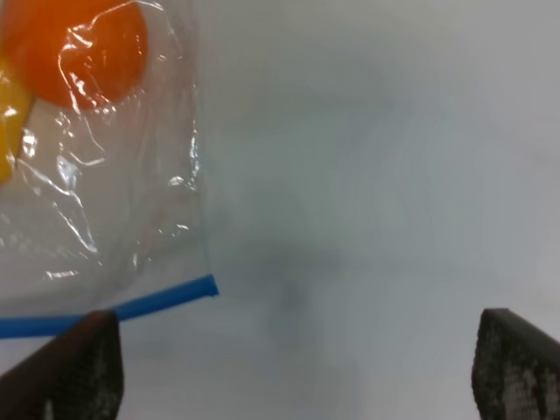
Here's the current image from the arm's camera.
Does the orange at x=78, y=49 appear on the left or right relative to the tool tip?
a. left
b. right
a.
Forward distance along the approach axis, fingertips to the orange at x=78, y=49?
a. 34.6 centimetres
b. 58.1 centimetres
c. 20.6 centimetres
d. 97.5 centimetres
c.
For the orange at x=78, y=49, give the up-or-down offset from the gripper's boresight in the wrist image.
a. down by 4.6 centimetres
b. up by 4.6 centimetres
b.
